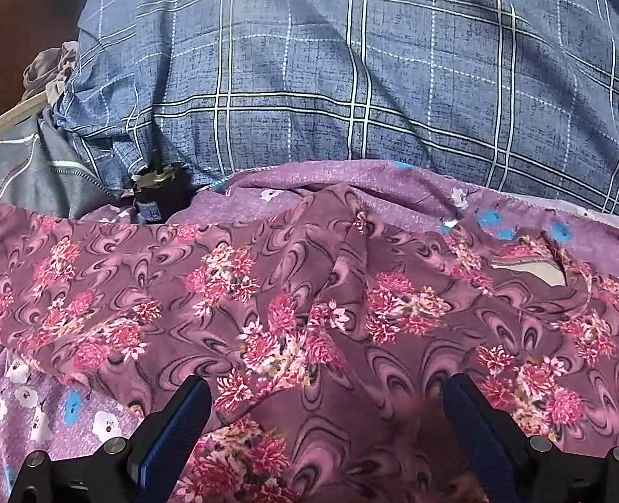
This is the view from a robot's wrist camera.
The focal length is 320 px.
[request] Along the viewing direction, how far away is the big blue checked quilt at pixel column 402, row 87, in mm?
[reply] About 209 mm.
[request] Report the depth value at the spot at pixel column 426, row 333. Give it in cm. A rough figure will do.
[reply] About 16 cm.
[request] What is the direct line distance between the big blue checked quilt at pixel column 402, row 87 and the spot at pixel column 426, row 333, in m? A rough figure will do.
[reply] About 0.17 m.
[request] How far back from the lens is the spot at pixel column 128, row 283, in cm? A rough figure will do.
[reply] About 22 cm.
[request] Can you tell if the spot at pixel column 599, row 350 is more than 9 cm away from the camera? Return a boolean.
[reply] True
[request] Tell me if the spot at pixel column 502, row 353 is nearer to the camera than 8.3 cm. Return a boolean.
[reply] False
